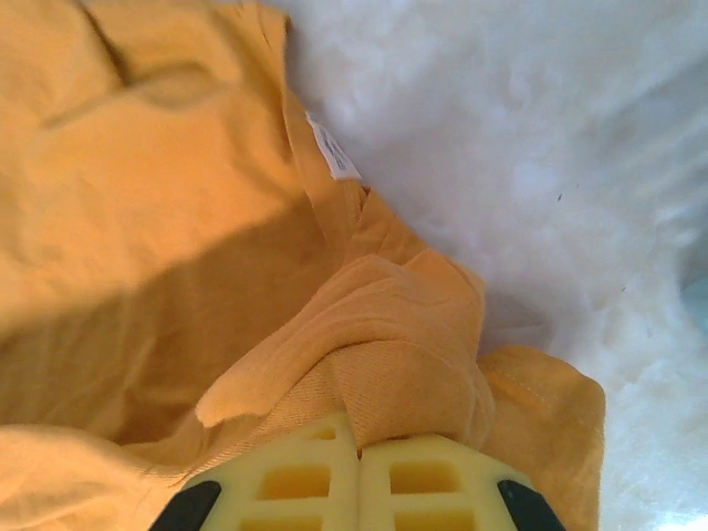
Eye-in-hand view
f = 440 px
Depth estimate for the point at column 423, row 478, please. 0.072 m, roughly.
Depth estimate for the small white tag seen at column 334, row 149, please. 0.226 m, roughly.
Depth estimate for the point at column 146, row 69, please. 0.270 m, roughly.
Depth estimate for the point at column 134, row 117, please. 0.258 m, roughly.
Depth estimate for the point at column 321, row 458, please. 0.071 m, roughly.
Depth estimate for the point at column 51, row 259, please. 0.293 m, roughly.
